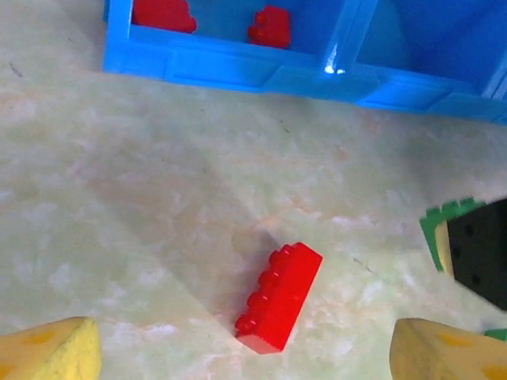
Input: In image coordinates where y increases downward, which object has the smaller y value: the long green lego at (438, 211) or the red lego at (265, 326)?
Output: the long green lego
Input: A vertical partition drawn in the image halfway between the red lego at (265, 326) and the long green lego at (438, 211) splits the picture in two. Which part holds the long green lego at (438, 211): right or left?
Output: right
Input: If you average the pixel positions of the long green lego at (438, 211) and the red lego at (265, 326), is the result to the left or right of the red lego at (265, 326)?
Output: right
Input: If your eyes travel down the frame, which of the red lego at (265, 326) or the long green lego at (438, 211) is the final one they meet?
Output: the red lego
